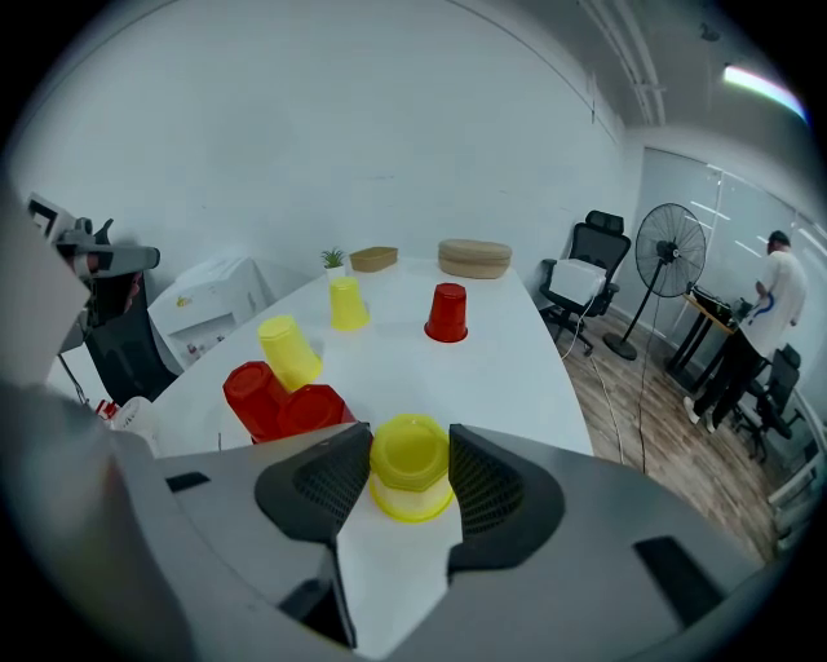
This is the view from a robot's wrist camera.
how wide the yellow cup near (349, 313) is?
Approximately 5.5 cm.
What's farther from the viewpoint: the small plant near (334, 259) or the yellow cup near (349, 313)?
The small plant lies farther out.
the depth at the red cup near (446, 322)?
The depth is 29.2 cm.
